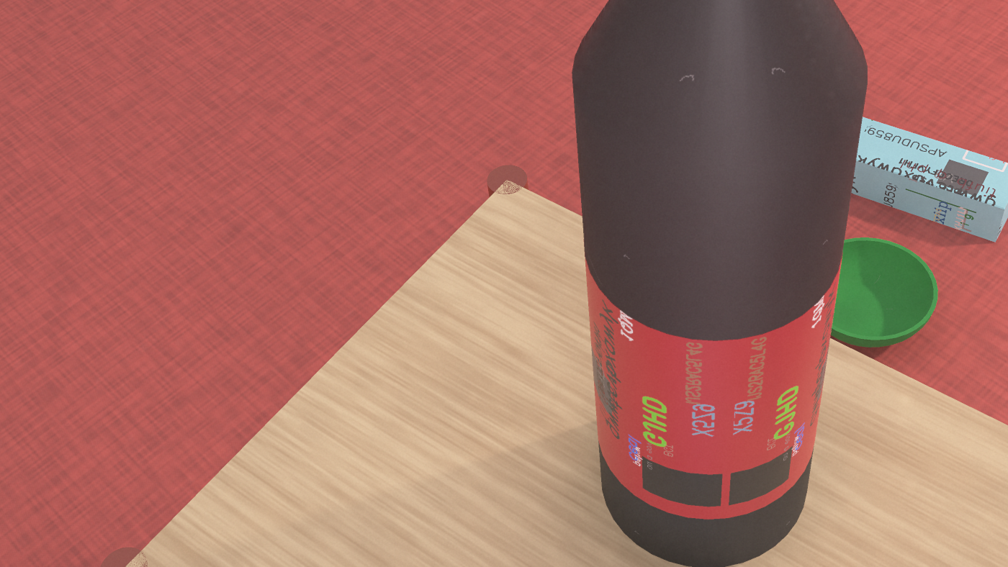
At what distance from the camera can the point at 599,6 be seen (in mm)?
1267

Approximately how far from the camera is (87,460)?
99.9cm

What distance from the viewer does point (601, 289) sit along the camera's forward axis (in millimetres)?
464

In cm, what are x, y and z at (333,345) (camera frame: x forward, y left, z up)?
(104.5, 12.9, -4.7)

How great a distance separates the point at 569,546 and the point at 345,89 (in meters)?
0.73

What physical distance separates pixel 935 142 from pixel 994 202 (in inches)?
2.84

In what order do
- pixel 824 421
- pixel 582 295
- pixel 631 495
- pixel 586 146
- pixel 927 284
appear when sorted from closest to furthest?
pixel 586 146 < pixel 631 495 < pixel 824 421 < pixel 582 295 < pixel 927 284

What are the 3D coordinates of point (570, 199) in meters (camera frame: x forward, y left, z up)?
(1.118, -0.054, 0.068)

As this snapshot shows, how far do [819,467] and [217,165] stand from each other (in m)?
0.72

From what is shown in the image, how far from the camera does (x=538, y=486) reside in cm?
59.9

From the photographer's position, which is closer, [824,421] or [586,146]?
[586,146]

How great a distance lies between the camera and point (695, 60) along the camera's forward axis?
378mm

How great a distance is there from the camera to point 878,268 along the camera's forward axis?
102.9 cm

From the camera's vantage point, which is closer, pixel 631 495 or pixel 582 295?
pixel 631 495

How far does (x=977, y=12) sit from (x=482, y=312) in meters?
0.74

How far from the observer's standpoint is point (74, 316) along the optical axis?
1.09m

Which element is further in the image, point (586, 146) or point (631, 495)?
point (631, 495)

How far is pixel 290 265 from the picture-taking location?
43.32 inches

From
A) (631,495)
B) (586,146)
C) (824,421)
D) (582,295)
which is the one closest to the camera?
(586,146)

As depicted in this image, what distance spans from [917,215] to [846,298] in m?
0.10

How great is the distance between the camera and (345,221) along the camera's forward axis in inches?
44.32

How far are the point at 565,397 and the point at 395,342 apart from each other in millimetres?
88

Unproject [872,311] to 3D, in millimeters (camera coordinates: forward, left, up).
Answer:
(1014, -270, -21)
